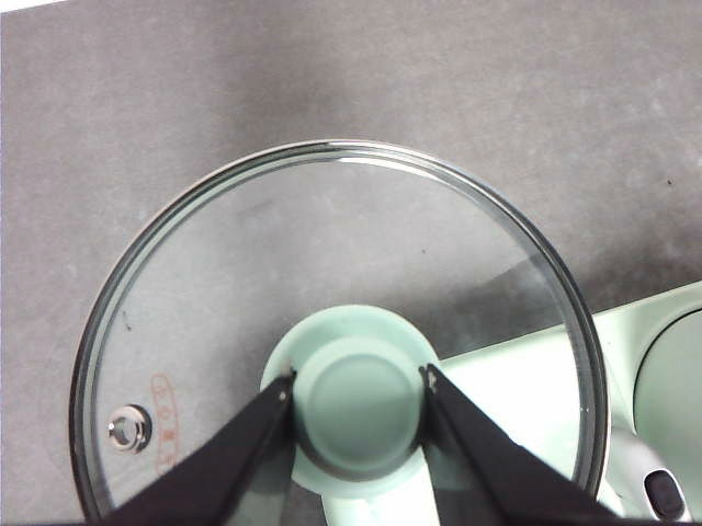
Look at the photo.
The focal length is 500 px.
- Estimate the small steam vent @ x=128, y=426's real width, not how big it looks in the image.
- 0.012 meters
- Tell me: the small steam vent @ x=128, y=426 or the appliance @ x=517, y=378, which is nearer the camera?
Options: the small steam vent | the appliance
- the small steam vent
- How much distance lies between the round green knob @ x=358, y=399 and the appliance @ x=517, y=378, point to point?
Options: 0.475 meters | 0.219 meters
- 0.219 meters
